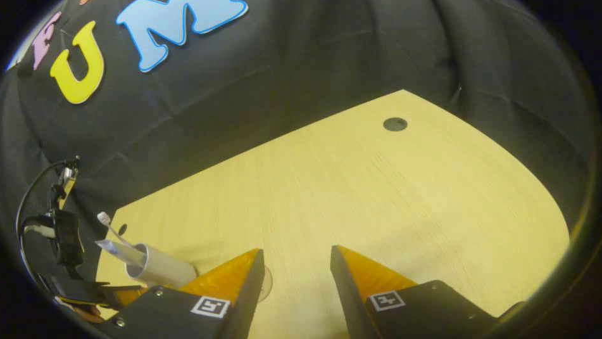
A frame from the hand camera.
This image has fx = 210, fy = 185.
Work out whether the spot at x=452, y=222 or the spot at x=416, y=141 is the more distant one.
the spot at x=416, y=141

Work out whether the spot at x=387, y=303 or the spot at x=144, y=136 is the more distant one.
the spot at x=144, y=136

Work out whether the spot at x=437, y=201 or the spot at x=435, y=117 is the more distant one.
the spot at x=435, y=117

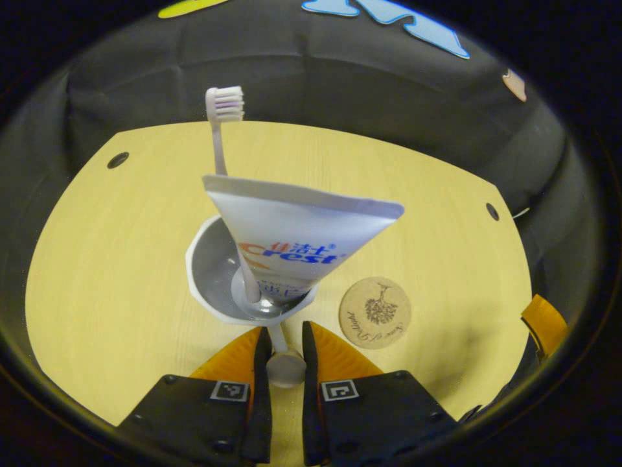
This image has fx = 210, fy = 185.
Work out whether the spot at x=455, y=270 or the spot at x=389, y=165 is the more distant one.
the spot at x=389, y=165

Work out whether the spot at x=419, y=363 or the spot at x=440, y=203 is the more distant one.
the spot at x=440, y=203

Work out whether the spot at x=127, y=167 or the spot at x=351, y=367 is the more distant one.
the spot at x=127, y=167

